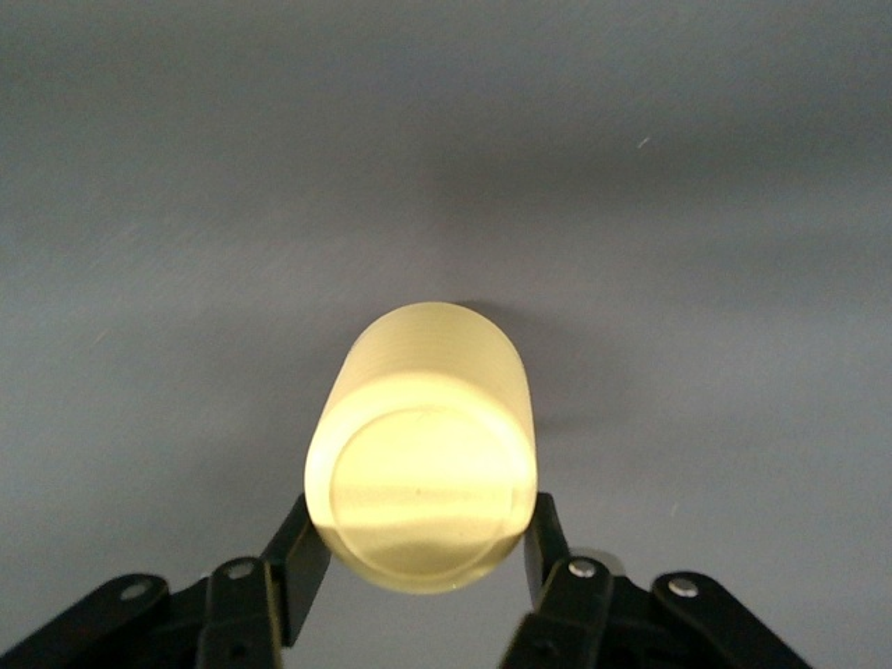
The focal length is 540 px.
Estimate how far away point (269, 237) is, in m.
0.229
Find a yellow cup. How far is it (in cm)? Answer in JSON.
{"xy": [420, 477], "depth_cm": 13.4}
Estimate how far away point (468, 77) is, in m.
0.217
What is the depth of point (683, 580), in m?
0.107
